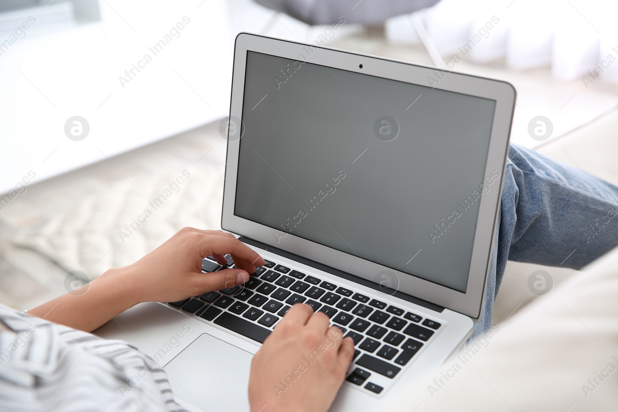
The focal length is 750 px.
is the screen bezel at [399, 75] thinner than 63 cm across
yes
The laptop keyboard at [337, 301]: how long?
Maybe 25.0 cm.
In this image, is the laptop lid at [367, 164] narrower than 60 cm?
yes
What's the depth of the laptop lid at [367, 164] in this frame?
That's 74.6 cm.
